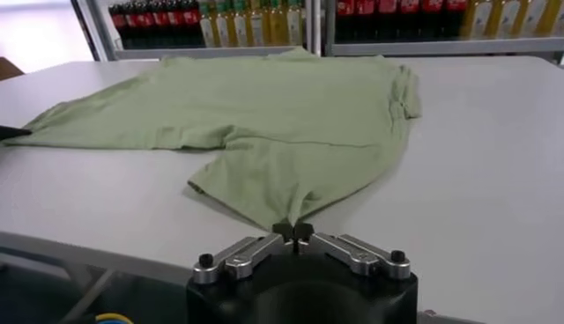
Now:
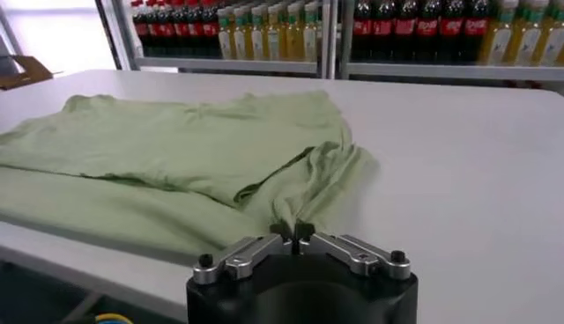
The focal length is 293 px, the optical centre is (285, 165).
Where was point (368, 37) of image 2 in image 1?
[352, 17]
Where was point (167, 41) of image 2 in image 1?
[147, 32]
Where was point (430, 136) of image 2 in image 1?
[423, 104]
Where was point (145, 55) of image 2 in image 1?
[125, 48]
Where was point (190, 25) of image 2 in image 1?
[170, 14]
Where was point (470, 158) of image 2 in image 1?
[463, 121]
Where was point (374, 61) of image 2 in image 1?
[359, 41]
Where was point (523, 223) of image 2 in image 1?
[520, 176]
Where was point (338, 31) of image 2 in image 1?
[322, 11]
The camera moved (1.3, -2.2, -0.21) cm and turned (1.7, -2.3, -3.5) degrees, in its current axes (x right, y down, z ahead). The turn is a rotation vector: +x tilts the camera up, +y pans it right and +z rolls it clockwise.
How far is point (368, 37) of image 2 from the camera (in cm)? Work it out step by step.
Same point in image 1: (352, 17)
Lens distortion: small
Corrected for the turn = (352, 17) rotated by (-1.7, 2.3, 3.5) degrees = (372, 31)
Parallax in y = 31 - 37 = -6 px, too small to triangulate
Depth: about 104.6 cm
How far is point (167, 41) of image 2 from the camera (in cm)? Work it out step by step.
Same point in image 1: (147, 32)
Lens distortion: small
Corrected for the turn = (147, 32) rotated by (-1.7, 2.3, 3.5) degrees = (171, 37)
Parallax in x = 171 - 167 = 4 px, too small to triangulate
Depth: about 131.0 cm
